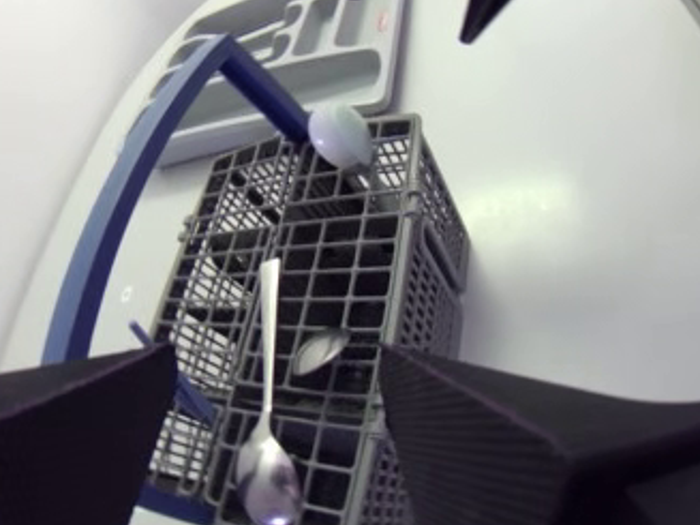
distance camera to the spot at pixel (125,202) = 15.5 centimeters
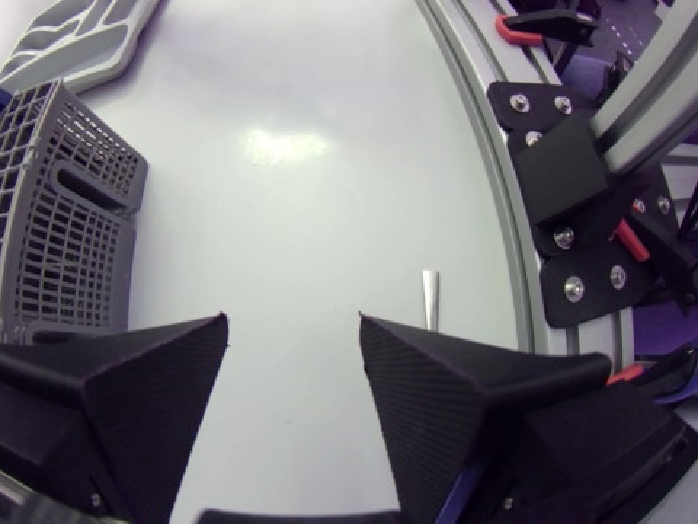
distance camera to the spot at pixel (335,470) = 18.5 centimeters
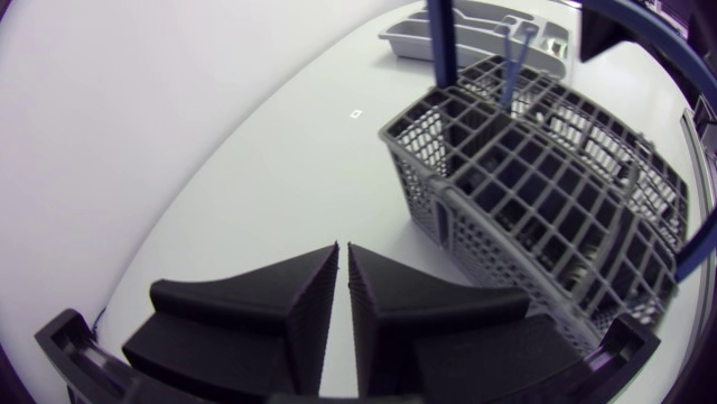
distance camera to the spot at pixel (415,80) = 39.7 centimeters
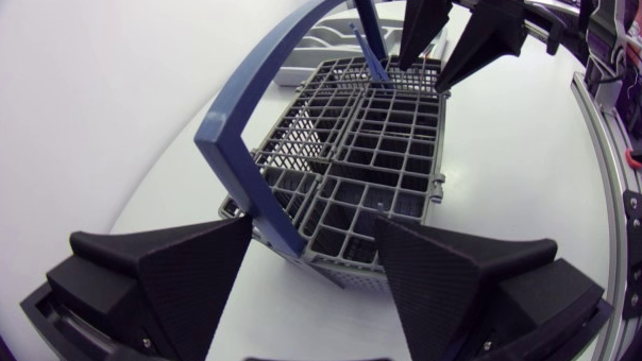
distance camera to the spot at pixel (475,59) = 12.6 centimeters
